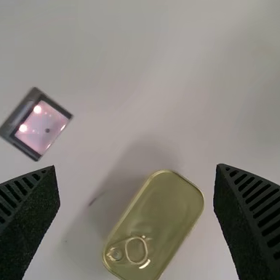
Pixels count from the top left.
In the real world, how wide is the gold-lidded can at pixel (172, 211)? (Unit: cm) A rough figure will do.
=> 6cm
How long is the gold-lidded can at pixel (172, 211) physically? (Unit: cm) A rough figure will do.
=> 11cm
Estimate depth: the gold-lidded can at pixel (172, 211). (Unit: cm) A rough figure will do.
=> 26cm
